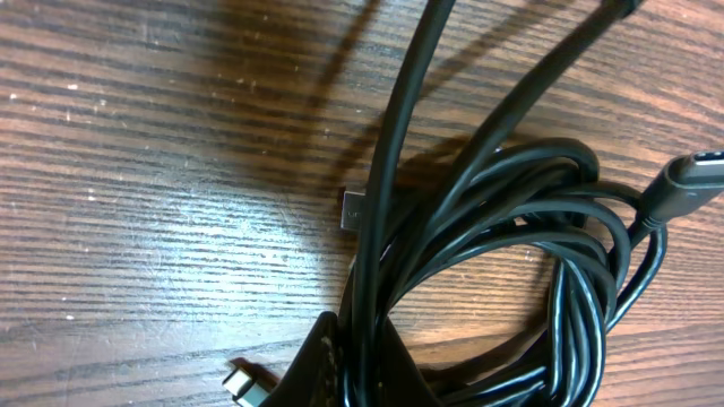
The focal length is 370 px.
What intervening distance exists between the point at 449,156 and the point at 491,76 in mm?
24

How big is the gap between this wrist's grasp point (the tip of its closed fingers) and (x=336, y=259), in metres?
0.03

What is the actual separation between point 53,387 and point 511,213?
0.506 ft

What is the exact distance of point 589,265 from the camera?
12.0 cm

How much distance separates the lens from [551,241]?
0.11 meters

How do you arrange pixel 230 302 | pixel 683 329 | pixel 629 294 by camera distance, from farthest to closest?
pixel 683 329 > pixel 629 294 > pixel 230 302

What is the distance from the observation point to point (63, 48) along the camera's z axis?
7.8cm

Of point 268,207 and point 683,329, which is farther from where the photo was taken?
point 683,329

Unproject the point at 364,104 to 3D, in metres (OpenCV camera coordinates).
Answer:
(0.000, -0.026, 0.095)

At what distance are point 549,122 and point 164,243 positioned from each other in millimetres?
116

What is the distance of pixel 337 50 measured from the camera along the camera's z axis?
88mm

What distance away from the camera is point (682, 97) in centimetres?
11.3

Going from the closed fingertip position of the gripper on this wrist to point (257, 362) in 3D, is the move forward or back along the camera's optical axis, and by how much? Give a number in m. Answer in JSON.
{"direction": "forward", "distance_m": 0.035}

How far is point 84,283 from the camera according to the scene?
10.3 cm

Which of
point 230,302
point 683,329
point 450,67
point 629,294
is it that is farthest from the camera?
point 683,329

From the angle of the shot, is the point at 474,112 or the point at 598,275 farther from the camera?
the point at 598,275

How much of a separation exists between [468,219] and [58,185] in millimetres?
107

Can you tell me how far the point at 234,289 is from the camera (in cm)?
11.4

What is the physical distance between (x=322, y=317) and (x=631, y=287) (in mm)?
123

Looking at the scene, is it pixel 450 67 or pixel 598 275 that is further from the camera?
pixel 598 275

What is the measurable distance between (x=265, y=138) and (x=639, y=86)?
0.11 m

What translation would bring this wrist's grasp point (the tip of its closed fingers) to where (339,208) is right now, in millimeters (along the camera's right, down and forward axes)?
(-6, -32, 13)

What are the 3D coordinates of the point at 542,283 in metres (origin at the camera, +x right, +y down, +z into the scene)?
(0.068, 0.030, 0.139)

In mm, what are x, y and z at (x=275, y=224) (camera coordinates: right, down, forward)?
(-25, 6, 106)

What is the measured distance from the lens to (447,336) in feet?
0.47

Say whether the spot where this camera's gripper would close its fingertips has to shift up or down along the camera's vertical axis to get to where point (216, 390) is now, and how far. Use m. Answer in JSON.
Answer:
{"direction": "down", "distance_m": 0.034}

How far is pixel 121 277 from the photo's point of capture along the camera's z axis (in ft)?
0.34
